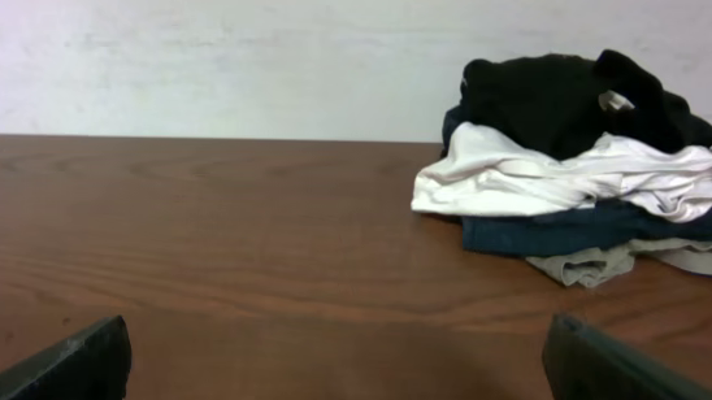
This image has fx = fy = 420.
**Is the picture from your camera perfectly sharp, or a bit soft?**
The picture is a bit soft, with little fine detail in the fabric.

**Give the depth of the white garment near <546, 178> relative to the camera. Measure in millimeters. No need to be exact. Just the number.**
376

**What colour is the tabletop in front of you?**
The tabletop is brown.

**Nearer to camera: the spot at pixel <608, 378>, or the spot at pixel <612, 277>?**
spot at pixel <608, 378>

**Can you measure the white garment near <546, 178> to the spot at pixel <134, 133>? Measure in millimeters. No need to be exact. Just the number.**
587

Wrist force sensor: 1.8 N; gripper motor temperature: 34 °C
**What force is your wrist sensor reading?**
1.8 N

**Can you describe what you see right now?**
I see a pile of black, white, dark blue and grey fabric items on the right side of a brown wood-grain table, with a pale surface behind it and two dark gripper fingers at the lower corners.

